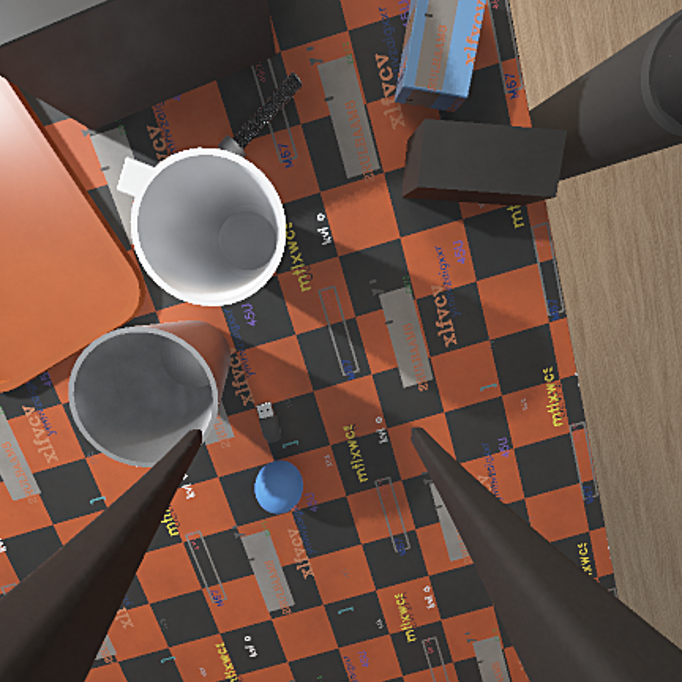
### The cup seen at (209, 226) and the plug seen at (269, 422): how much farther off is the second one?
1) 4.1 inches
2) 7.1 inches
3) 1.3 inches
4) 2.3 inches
4

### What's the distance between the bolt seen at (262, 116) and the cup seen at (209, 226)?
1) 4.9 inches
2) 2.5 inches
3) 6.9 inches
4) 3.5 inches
4

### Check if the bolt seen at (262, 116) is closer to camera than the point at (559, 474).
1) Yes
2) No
1

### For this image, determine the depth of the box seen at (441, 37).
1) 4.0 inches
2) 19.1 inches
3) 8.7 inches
3

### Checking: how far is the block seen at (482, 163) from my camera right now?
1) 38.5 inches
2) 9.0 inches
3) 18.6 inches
2

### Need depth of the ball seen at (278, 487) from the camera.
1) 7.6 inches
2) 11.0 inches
2

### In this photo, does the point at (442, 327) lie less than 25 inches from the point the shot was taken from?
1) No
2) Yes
2

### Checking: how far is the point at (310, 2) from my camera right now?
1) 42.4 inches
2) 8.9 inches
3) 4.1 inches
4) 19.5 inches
2

